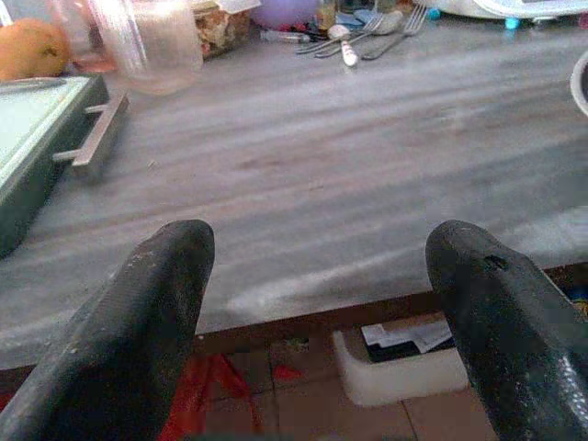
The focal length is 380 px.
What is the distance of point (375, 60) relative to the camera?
0.41 metres

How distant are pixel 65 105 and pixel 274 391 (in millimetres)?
740

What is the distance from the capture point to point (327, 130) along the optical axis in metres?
0.28

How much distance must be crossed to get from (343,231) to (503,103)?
200 millimetres

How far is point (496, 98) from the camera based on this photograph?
0.30 meters

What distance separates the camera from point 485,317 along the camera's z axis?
72 mm

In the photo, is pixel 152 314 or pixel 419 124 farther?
pixel 419 124

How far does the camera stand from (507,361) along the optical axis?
65 mm

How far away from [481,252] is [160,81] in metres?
0.38

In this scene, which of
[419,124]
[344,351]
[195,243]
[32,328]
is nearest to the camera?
[195,243]

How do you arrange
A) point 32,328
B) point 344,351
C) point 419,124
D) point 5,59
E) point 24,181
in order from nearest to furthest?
1. point 32,328
2. point 24,181
3. point 419,124
4. point 5,59
5. point 344,351

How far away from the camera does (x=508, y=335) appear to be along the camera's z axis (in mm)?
65

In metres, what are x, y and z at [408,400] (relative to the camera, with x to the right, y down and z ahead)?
(0.243, 0.397, 0.813)

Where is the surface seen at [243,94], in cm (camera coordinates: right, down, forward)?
(-5.0, -11.8, 35.2)

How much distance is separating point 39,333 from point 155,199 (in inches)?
3.60

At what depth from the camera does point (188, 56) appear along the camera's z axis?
0.39m

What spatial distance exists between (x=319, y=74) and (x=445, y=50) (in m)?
0.16

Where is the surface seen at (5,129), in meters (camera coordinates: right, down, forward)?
(-0.209, -0.064, 0.267)

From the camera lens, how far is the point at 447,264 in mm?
88

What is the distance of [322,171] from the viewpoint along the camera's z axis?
22.9 cm

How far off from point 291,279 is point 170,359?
0.09 meters

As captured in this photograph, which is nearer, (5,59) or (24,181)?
(24,181)

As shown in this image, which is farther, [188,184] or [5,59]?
[5,59]
